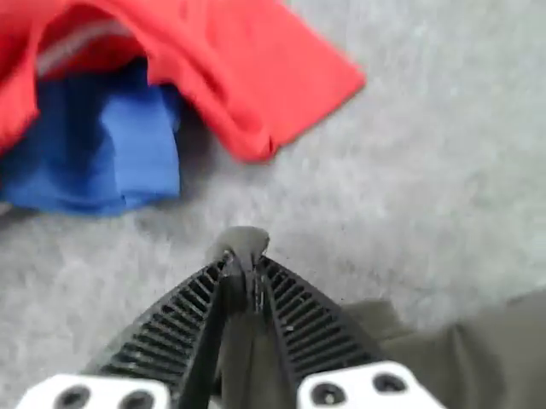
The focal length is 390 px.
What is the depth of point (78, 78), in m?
0.20
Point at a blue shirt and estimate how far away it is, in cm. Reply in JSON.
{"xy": [95, 145], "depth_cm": 19.7}
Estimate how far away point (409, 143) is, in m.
0.23
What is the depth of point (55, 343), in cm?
17.1
